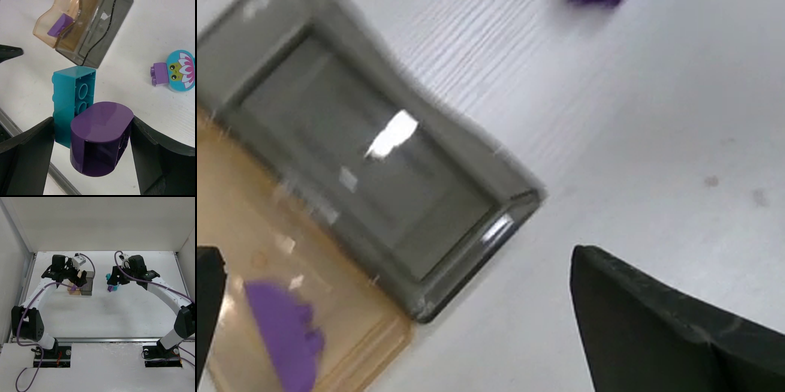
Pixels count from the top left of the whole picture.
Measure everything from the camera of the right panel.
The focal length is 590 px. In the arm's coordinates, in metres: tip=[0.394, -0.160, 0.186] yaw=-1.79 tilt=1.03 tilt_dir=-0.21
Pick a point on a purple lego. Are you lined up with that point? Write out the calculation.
Purple lego: pixel (284, 337)
Where the gripper would land if it went straight down: (408, 270)
Offset right in the image ≈ -0.057 m
Offset up in the image ≈ -0.032 m
Image right, in the arm's axes = (cos(yaw), sin(yaw)) = (cos(-1.79), sin(-1.79)) = (-0.217, -0.976)
Image up, in the arm's axes = (-sin(yaw), cos(yaw)) = (0.976, -0.217)
Move = offset right × image right + offset up × image up = -0.057 × (-0.217, -0.976) + (-0.032) × (0.976, -0.217) = (-0.019, 0.063) m
Target = tip + move = (0.394, -0.160) + (-0.019, 0.063) = (0.375, -0.097) m
Length of the move = √((-0.019)² + 0.063²) = 0.066 m
Lined up (within 0.02 m)? 0.066 ≥ 0.02, so no
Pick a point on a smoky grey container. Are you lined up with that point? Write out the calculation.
Smoky grey container: pixel (352, 128)
Where the gripper would land if it went straight down: (408, 270)
Offset right in the image ≈ -0.030 m
Offset up in the image ≈ 0.076 m
Image right, in the arm's axes = (cos(yaw), sin(yaw)) = (cos(-1.79), sin(-1.79)) = (-0.217, -0.976)
Image up, in the arm's axes = (-sin(yaw), cos(yaw)) = (0.976, -0.217)
Move = offset right × image right + offset up × image up = -0.030 × (-0.217, -0.976) + 0.076 × (0.976, -0.217) = (0.081, 0.013) m
Target = tip + move = (0.394, -0.160) + (0.081, 0.013) = (0.475, -0.147) m
Length of the move = √(0.081² + 0.013²) = 0.082 m
Lined up (within 0.02 m)? 0.082 ≥ 0.02, so no
